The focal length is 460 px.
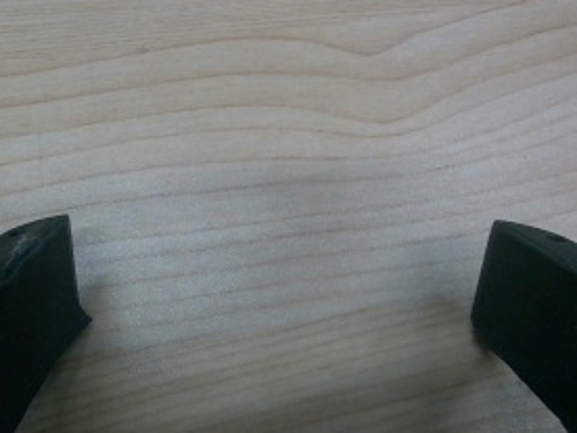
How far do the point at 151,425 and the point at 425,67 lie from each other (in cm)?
11.9

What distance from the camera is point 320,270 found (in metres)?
0.106

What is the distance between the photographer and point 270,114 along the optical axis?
0.125 m

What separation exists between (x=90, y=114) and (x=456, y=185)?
0.321 ft

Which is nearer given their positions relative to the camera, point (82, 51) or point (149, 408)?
point (149, 408)

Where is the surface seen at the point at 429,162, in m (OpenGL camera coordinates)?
(0.036, 0.014, -0.122)

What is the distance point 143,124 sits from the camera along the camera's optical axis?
4.69 inches

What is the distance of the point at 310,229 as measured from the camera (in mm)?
110

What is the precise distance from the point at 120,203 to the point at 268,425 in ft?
0.201

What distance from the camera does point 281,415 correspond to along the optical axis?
9.1 cm

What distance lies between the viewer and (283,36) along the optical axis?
138 mm

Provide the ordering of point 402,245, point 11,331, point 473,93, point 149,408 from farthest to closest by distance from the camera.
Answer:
point 473,93 > point 402,245 > point 149,408 > point 11,331

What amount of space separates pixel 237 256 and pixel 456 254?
0.169ft

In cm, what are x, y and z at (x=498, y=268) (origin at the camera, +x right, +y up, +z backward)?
(3.7, -0.9, -8.6)

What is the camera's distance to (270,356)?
0.314 feet

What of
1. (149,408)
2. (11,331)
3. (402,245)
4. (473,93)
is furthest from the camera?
(473,93)

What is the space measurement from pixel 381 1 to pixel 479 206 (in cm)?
7.5

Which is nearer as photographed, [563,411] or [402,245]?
[563,411]

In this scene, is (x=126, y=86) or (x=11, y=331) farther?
(x=126, y=86)

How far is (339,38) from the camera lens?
14.0cm

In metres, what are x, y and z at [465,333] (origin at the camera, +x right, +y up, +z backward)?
(0.038, -0.025, -0.103)

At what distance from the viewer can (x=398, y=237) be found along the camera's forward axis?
11.2 centimetres

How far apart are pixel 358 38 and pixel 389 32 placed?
0.40 inches
